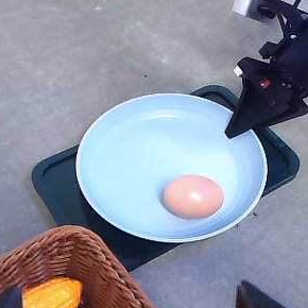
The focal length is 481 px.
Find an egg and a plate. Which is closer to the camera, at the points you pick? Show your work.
Egg: pixel (193, 197), depth: about 48.7 cm
Plate: pixel (134, 153), depth: about 55.8 cm
Depths: 48.7 < 55.8
Closer to the camera: egg
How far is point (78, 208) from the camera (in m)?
0.514
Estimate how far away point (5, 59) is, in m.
0.662
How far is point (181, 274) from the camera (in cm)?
47.4
